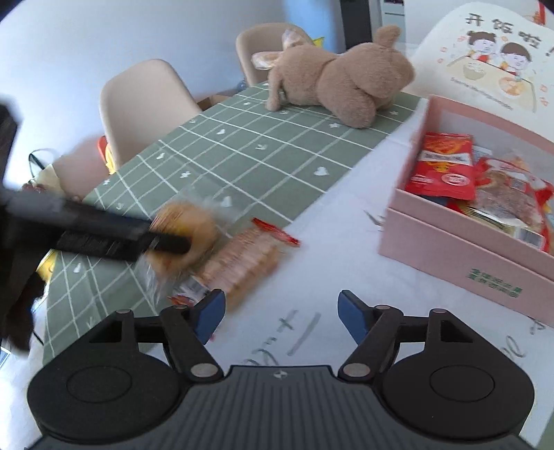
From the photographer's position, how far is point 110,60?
113.3 centimetres

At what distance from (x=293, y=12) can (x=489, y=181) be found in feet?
8.858

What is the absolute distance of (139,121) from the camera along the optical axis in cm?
91.9

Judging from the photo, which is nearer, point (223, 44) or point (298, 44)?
point (298, 44)

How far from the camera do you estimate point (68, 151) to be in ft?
4.002

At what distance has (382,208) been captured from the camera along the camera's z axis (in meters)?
0.224

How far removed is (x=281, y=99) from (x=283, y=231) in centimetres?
25.6

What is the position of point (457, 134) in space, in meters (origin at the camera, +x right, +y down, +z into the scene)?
(0.205, -0.113, 0.231)

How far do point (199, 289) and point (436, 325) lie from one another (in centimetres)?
17.9

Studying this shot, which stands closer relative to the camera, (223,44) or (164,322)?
(164,322)

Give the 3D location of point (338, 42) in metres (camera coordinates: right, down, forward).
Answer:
(0.710, -2.292, 2.454)

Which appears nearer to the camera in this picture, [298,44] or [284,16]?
[298,44]

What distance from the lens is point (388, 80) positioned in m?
0.251

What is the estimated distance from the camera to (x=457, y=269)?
14.8 cm

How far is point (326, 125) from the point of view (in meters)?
0.333

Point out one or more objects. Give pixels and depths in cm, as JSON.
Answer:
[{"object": "tan plush toy", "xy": [346, 83], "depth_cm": 28.5}, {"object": "pink box", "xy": [450, 249], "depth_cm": 14.1}, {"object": "white mat", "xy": [329, 242], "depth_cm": 21.2}]

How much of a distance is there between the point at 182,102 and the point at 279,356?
3.684 feet

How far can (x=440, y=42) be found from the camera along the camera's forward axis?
28.9 cm
